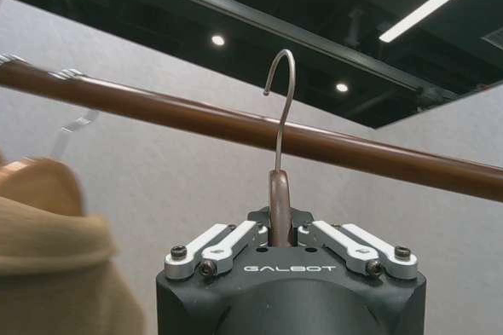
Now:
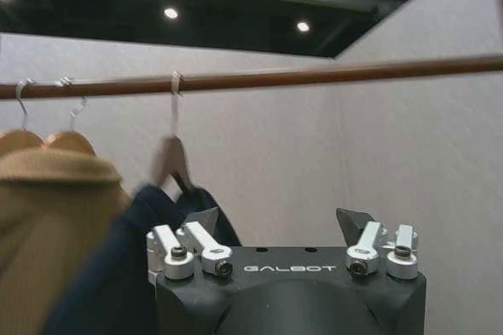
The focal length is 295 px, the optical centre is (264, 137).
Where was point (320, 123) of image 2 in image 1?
[358, 202]
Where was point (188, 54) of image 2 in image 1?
[227, 82]
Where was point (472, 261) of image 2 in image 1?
out of view
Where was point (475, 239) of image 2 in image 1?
out of view
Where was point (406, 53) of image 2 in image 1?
[488, 151]
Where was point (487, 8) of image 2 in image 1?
out of view
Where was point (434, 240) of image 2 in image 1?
out of view
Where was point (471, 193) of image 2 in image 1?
out of view
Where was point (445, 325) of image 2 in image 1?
out of view
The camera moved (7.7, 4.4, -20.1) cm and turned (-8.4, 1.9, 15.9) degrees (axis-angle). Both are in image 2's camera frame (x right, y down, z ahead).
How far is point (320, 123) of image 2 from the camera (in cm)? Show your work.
In image 1: (358, 202)
Lens distortion: small
Without the rotation = (358, 202) rotated by (8.4, -1.9, -15.9) degrees = (354, 132)
Disparity in x = 354 − 320 = 34 px
Pixels from centre = 354 − 264 = 90 px
Depth = (focal length × move right − pixels from centre × move ahead) ÷ disparity = (295 × 7.7 − 90 × (-20.1)) ÷ 34 = (2271.5 − (-1809)) ÷ 34 = 4080.5 ÷ 34 = 120.0 cm
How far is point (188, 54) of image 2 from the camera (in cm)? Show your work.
In image 1: (227, 82)
Lens distortion: small
Without the rotation = (227, 82) rotated by (8.4, -1.9, -15.9) degrees = (195, 50)
Disparity in x = 195 − 188 = 7 px, too small to triangulate
Depth by eye ≈ 121.5 cm
